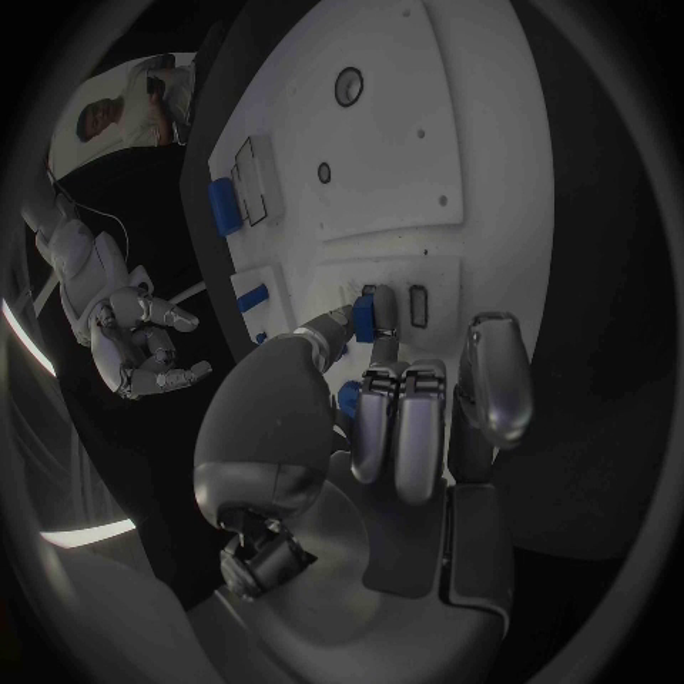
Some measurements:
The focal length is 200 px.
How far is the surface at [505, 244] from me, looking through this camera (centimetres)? 7.7
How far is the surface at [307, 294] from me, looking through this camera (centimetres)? 19.7
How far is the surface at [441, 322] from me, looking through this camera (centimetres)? 11.3
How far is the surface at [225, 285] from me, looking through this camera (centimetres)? 37.6
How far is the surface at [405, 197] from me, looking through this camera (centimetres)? 9.4
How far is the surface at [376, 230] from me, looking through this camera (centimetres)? 11.4
